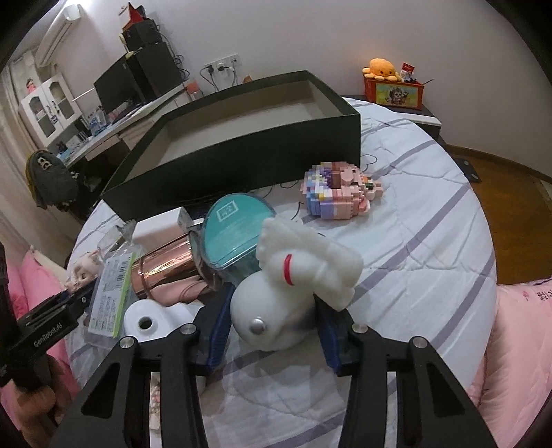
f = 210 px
Query: which one is more distant the white figurine at pixel 297,276 or the point at 128,109
Result: The point at 128,109 is further away.
Query: How far is the point at 98,268 from where the picture was taken? [cm]
Result: Roughly 15.5 cm from the viewpoint.
Query: Camera-to-point at 164,157 range? [cm]
Result: I'd estimate 31.1 cm.
Query: Which one's nearer, the point at 191,319 or the point at 331,302?
Result: Looks like the point at 331,302.
Query: The point at 212,354 is it farther from camera than the point at 342,200?
Result: No
Query: The point at 98,268 is how far from the white figurine at pixel 297,276? [cm]
Result: I get 19.4 cm.
